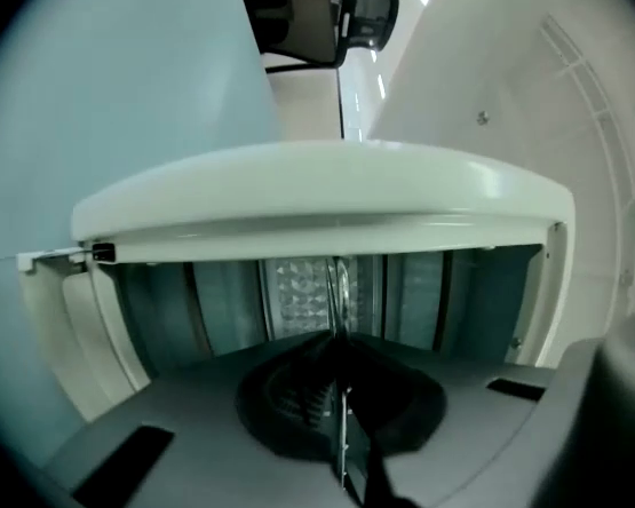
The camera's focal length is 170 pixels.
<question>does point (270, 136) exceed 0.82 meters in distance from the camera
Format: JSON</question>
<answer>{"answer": false}</answer>
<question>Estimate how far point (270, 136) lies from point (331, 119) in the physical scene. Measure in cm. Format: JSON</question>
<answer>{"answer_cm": 34.1}</answer>
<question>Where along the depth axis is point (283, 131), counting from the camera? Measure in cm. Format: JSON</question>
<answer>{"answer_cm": 60.9}</answer>
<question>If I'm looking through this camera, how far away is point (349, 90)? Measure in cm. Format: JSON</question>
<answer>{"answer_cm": 64.4}</answer>
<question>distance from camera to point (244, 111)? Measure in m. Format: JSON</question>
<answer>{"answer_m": 0.260}</answer>
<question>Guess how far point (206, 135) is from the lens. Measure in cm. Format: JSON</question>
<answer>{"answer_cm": 17.1}</answer>
